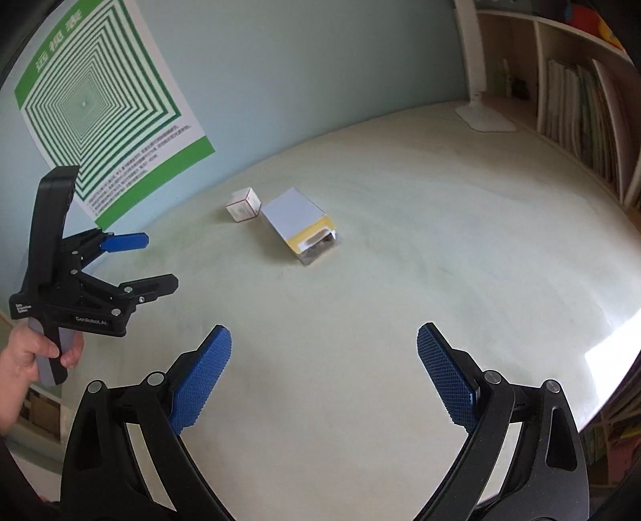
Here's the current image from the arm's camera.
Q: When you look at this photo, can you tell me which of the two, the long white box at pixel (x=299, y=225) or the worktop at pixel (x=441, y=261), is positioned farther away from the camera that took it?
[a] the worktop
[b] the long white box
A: [b] the long white box
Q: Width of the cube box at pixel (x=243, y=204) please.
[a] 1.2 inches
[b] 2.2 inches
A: [b] 2.2 inches
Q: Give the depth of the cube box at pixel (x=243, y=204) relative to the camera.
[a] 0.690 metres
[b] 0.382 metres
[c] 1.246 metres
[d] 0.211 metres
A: [b] 0.382 metres
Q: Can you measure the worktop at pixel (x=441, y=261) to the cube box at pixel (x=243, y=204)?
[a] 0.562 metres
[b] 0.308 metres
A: [b] 0.308 metres
